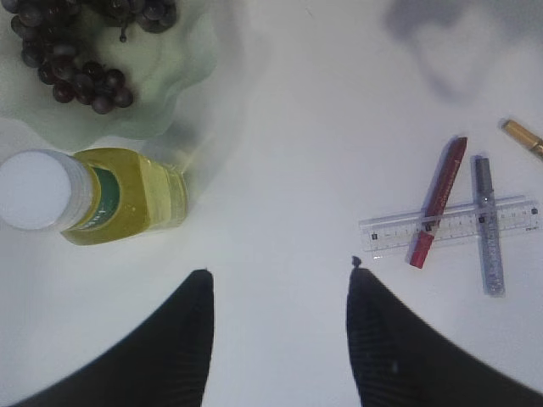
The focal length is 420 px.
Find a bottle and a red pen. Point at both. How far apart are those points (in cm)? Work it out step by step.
Bottle: pixel (98, 195), depth ≈ 22.5 cm
Red pen: pixel (455, 154), depth ≈ 40.0 cm
Offset across the image ≈ 27.0 cm
Depth offset = 40.0 − 22.5 = 17.5 cm
Total distance = √(offset across the image² + depth offset²) = √(27.0² + 17.5²) = 32.2 cm
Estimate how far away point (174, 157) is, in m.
0.406
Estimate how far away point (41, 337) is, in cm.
39.7
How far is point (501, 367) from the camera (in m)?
0.398
